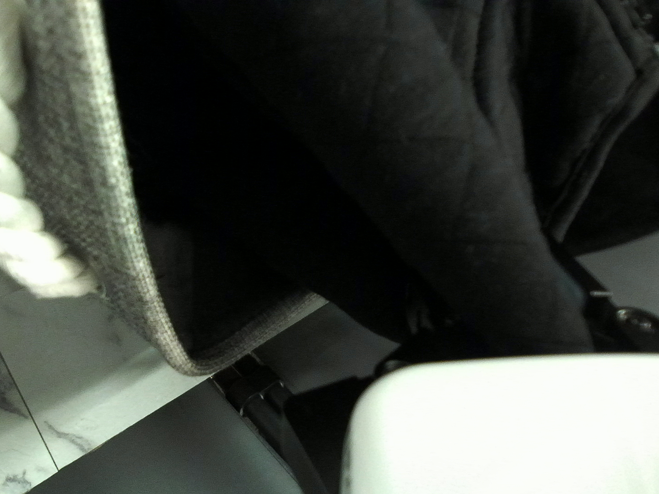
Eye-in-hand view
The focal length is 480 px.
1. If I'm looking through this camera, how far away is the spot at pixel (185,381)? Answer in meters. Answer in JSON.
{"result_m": 0.359}
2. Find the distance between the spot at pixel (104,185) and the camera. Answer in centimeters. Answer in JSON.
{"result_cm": 10.3}
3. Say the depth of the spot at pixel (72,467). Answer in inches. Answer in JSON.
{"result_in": 12.7}
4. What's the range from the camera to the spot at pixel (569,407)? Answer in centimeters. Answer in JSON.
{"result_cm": 7.4}
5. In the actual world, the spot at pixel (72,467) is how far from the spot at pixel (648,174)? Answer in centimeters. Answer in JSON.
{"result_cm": 37.1}
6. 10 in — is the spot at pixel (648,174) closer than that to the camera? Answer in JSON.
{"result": true}
